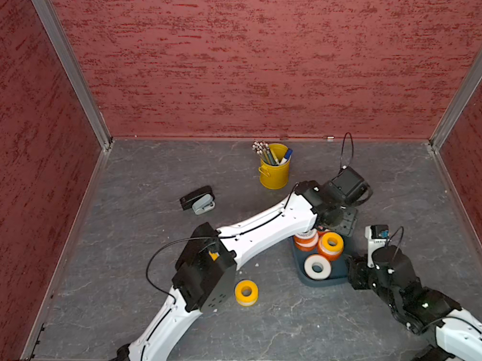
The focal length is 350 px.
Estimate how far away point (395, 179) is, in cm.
113.3
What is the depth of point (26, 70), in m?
0.846
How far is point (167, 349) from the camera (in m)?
0.634
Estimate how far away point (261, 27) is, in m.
0.942
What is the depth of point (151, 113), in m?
1.188
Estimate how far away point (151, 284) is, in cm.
54.0
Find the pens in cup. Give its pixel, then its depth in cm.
(262, 147), 97.9 cm
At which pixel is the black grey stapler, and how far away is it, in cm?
(202, 201), 101.9 cm
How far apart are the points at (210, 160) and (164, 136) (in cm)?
21.7
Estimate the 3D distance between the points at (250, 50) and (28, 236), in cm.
76.3
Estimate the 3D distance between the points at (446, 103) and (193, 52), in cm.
83.5
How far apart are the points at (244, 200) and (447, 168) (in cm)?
73.4
